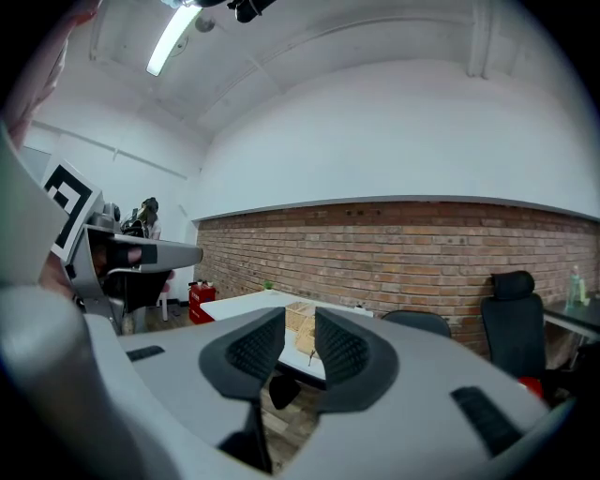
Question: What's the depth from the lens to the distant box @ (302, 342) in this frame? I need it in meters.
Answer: Its depth is about 0.407m.

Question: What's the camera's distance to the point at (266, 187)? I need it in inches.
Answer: Roughly 43.7in from the viewpoint.

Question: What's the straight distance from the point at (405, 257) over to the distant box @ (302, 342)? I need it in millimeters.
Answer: About 709mm.

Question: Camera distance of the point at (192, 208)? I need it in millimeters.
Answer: The depth is 1877mm.

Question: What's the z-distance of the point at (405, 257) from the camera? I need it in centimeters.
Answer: The point at (405, 257) sits about 70.7cm away.

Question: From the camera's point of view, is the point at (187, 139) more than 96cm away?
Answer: Yes.

